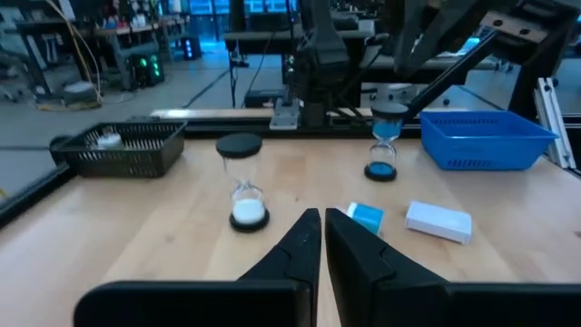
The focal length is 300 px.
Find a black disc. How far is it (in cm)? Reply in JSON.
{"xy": [379, 171], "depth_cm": 40.7}
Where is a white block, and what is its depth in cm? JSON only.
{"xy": [437, 221], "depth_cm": 30.3}
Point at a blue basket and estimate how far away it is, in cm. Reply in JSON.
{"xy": [473, 140], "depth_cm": 38.7}
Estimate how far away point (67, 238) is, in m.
0.318
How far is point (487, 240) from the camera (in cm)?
29.9
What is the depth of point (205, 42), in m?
4.710
